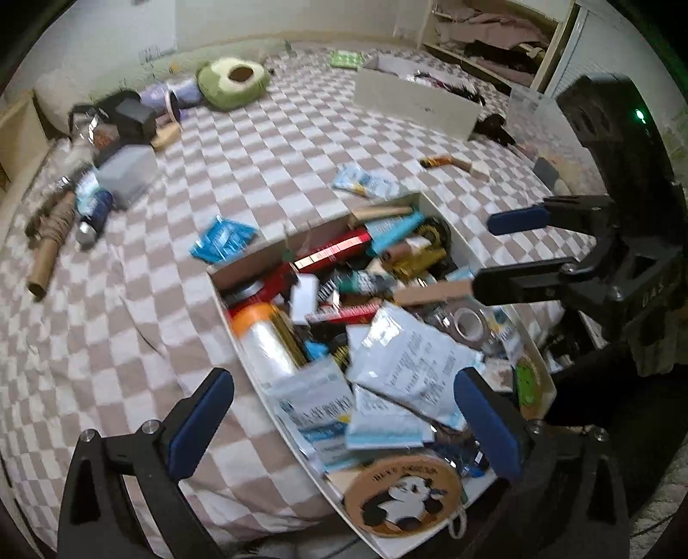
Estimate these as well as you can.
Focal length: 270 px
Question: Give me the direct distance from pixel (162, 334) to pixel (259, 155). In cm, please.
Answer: 33.8cm

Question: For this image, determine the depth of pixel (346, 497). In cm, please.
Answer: 17.0cm

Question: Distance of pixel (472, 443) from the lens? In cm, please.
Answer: 18.0cm

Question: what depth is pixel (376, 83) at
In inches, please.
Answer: 18.6in

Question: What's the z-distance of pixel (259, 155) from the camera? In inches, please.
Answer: 15.8in

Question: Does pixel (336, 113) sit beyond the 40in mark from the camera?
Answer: no

